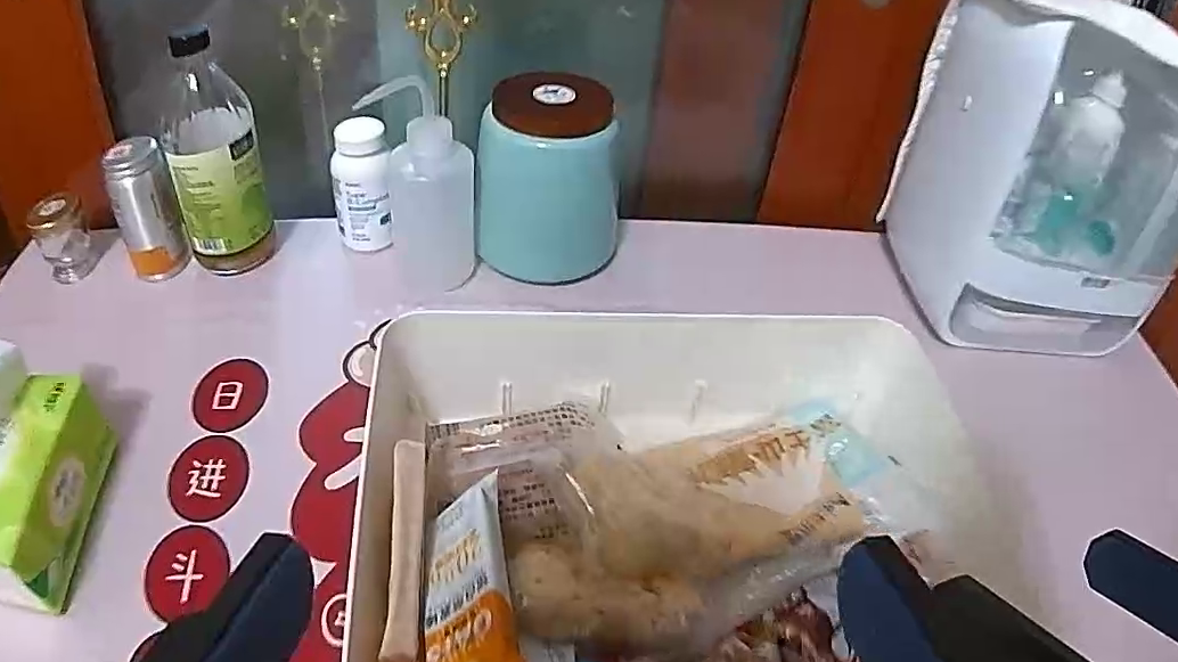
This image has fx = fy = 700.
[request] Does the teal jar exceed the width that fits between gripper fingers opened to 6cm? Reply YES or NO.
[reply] YES
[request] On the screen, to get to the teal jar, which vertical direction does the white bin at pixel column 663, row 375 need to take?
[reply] up
